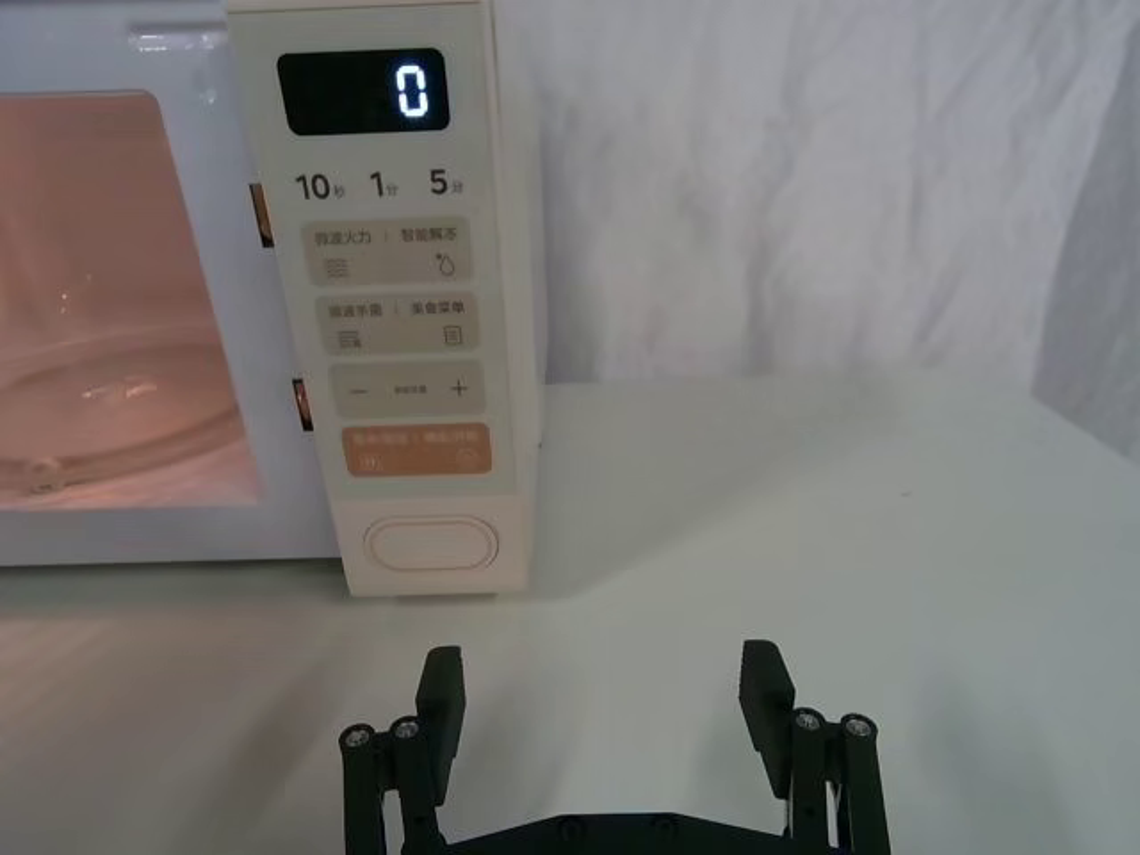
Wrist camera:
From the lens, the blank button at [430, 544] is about 301 millimetres away.
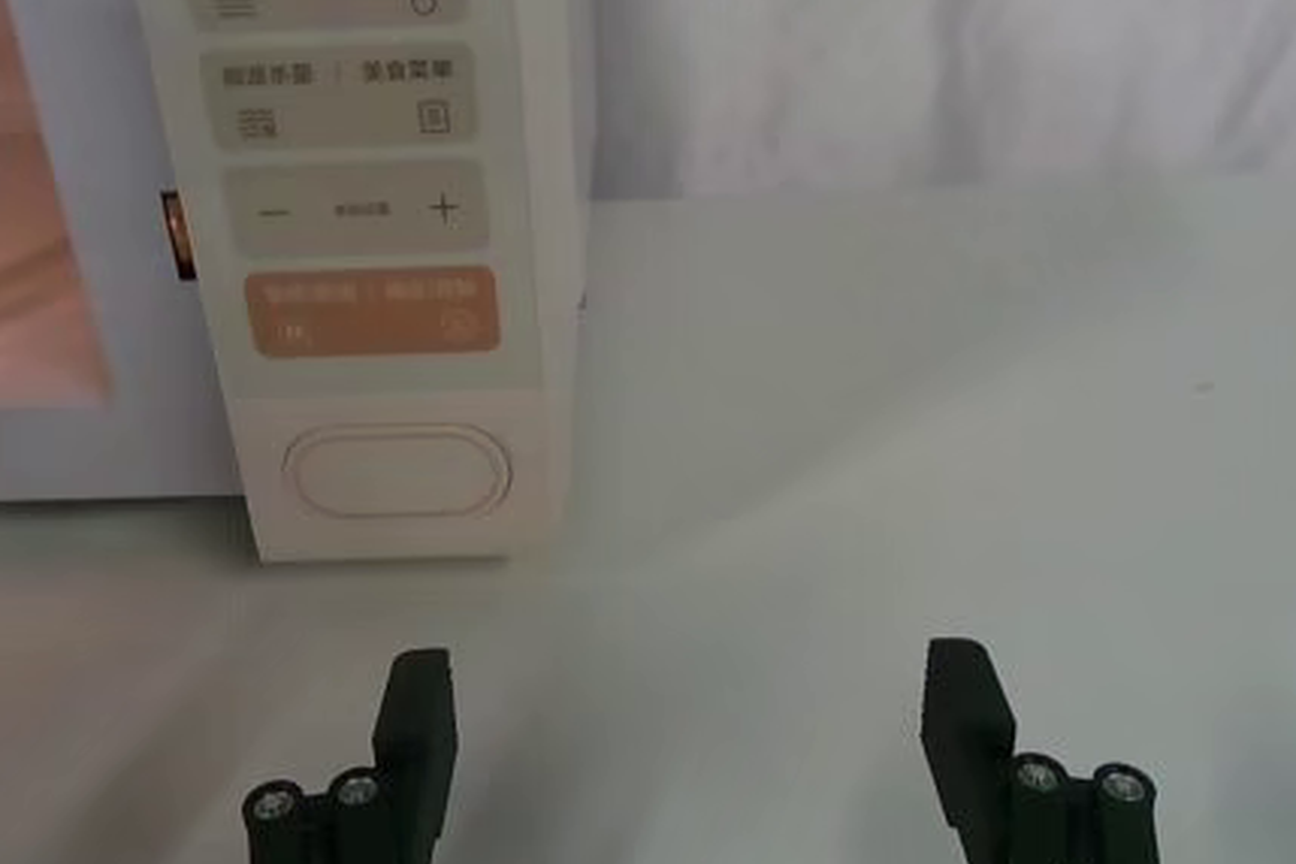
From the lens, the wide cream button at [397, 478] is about 301 millimetres away.
